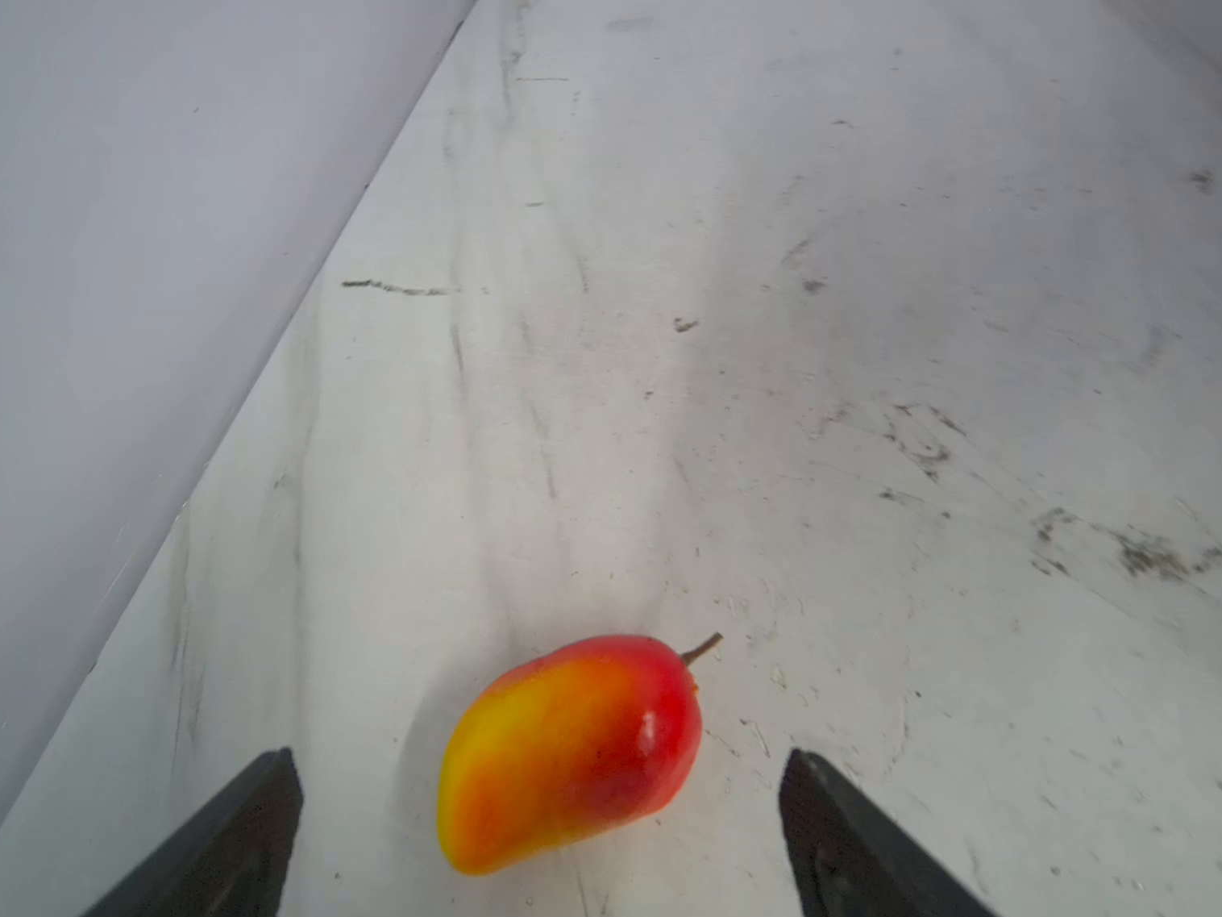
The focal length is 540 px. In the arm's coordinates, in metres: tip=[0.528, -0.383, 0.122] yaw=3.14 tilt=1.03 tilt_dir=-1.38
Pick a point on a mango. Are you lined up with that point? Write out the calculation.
Mango: pixel (570, 754)
Spot straight below the gripper: (606, 800)
Error right in the image ≈ -0.008 m
Error up in the image ≈ 0.010 m
Image right, in the arm's axes = (cos(yaw), sin(yaw)) = (cos(3.14), sin(3.14)) = (-1.000, 0.002)
Image up, in the arm's axes = (-sin(yaw), cos(yaw)) = (-0.002, -1.000)
Move = error right · image right + error up · image up = -0.008 · (-1.000, 0.002) + 0.010 · (-0.002, -1.000) = (0.008, -0.010) m
Target = tip + move = (0.528, -0.383) + (0.008, -0.010) = (0.536, -0.393) m
Length of the move = √(0.008² + (-0.010)²) = 0.013 m
Lined up (within 0.02 m)? 0.013 < 0.02, so yes
